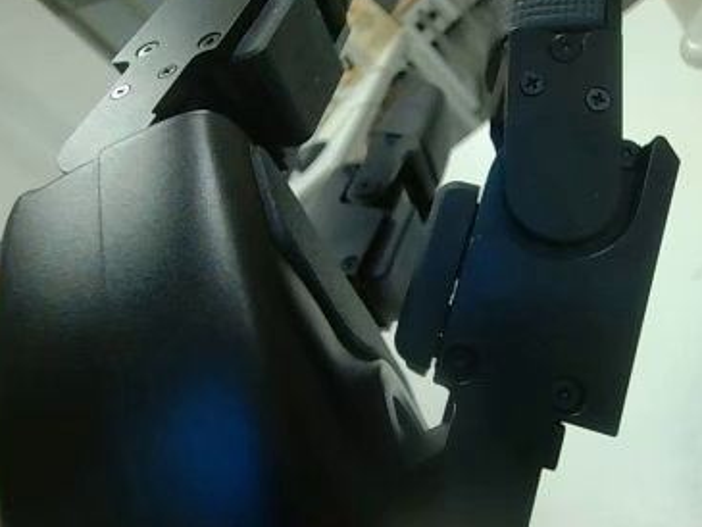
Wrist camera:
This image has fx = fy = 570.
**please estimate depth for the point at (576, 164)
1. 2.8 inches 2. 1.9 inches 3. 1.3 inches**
1

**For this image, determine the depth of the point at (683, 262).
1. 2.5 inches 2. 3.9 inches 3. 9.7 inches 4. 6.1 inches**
3

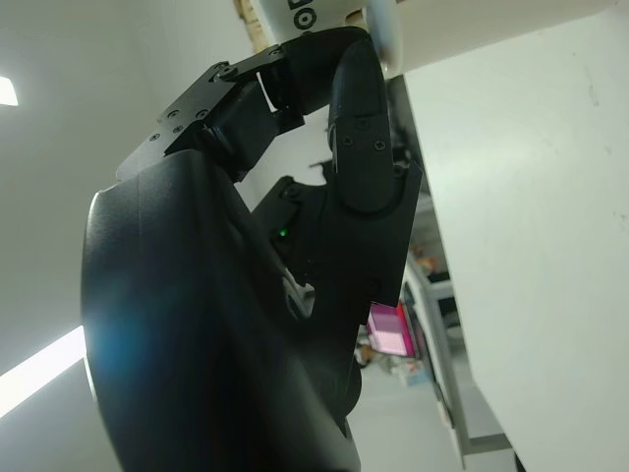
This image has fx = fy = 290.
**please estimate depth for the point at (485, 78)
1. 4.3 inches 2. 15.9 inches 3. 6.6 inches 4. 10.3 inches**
4

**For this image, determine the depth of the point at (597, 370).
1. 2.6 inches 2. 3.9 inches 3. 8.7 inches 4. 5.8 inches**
3

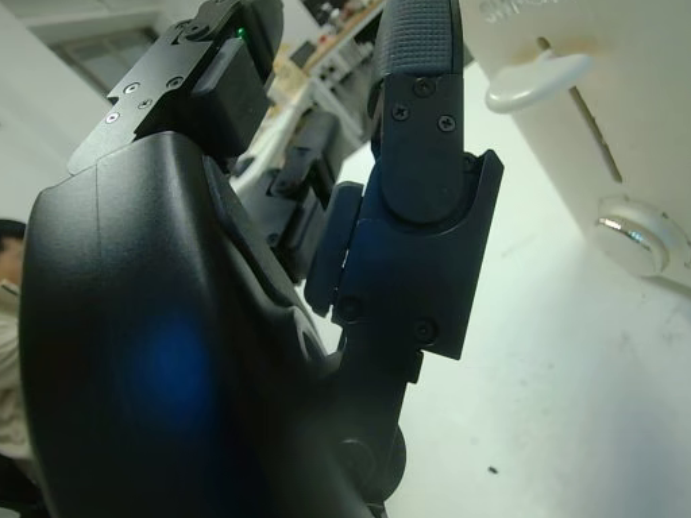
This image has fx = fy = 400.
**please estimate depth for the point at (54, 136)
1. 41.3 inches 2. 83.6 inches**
2

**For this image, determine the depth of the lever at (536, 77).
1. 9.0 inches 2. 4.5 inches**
2

